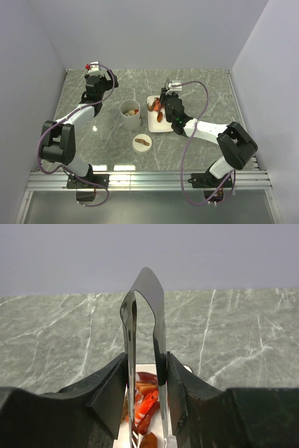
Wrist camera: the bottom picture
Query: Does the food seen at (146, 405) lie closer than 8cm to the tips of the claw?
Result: No.
